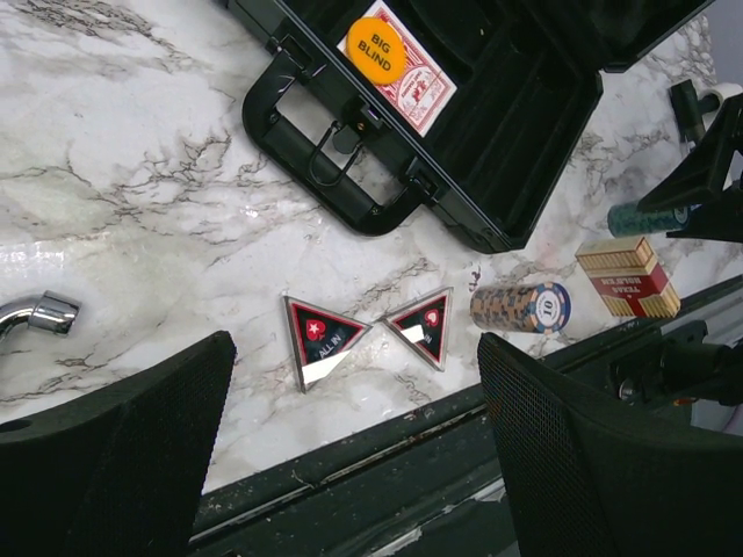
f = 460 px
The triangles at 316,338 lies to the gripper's left.
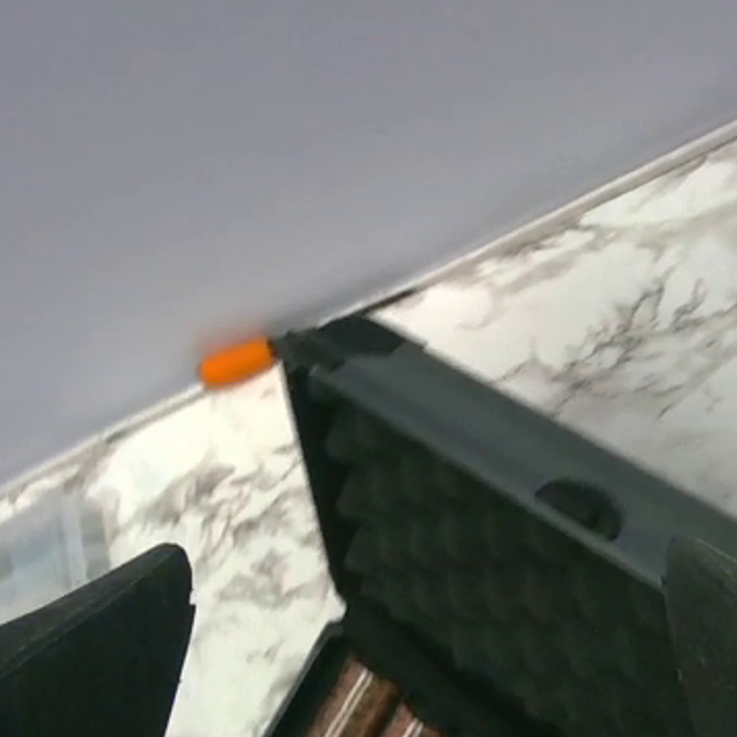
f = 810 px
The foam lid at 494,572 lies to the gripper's right.
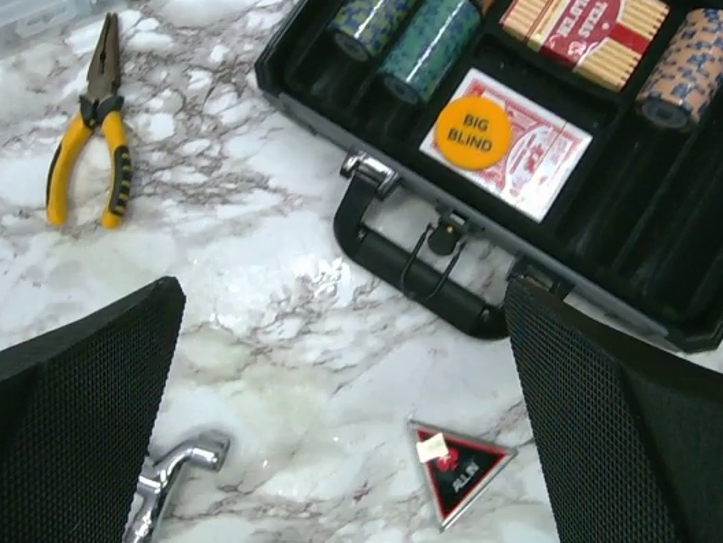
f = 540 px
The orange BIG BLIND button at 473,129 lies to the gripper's right.
